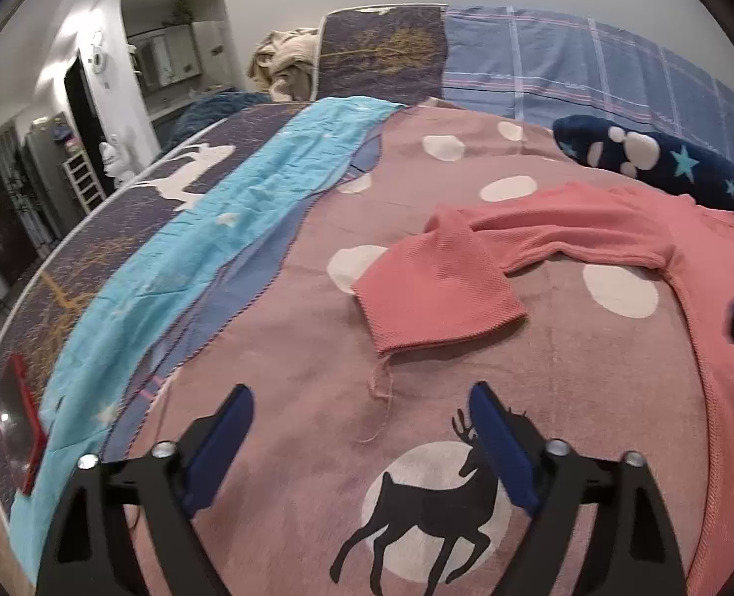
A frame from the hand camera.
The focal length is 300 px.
- the turquoise cloth @ (x=218, y=221) z-depth: 27.6 cm
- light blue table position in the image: not in view
- nearest pick (the point at (x=363, y=84), the dotted mauve blanket @ (x=277, y=339)): the dotted mauve blanket @ (x=277, y=339)
